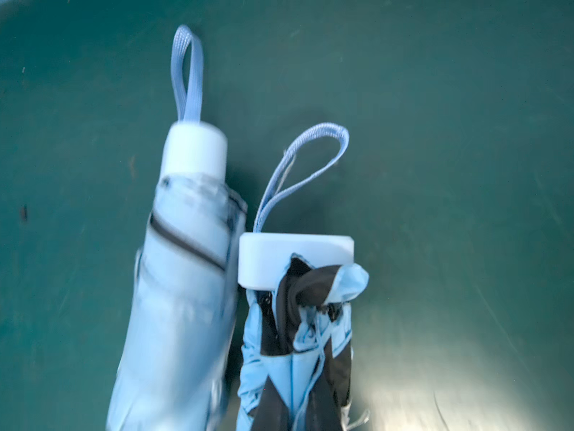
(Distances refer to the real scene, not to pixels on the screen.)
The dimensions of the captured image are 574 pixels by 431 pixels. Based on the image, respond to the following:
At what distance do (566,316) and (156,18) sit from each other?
30.1cm

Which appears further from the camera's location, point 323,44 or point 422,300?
point 323,44

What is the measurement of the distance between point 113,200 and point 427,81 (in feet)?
0.714

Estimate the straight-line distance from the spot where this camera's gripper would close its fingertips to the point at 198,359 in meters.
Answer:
0.048

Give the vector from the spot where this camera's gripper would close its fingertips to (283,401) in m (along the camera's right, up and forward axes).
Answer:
(-0.004, 0.004, -0.021)

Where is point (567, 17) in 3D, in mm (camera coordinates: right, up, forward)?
(141, 93, 125)

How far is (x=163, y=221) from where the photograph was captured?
11.9 cm

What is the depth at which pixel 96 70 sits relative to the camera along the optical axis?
19.5 centimetres

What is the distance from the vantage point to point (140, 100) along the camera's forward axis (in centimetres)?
18.3

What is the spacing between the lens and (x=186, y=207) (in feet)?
0.391

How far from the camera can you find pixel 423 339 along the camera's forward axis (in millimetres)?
125

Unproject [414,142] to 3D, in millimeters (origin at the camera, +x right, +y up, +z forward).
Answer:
(72, 38, 136)

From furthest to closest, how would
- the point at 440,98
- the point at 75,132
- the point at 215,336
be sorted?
the point at 75,132
the point at 440,98
the point at 215,336

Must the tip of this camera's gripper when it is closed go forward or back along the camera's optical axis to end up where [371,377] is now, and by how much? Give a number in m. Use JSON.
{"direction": "forward", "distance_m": 0.038}

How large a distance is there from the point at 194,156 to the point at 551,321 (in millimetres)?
195

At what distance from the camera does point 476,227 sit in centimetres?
12.5

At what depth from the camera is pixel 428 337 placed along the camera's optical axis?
0.409ft

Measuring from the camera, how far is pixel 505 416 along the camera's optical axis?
0.370 feet

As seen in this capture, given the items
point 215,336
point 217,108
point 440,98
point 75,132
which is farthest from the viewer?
point 75,132

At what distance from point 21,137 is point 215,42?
0.177m

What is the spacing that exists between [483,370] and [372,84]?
0.159 m

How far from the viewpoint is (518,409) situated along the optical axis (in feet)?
0.367

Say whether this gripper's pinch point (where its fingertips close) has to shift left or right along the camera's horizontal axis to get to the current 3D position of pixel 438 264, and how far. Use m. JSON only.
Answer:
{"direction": "right", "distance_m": 0.079}

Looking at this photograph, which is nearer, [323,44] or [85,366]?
[323,44]

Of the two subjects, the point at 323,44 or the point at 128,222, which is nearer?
the point at 323,44

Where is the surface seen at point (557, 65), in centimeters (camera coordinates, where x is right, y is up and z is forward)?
(13.8, 7.1, 12.4)

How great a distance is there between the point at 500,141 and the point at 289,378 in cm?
15.0
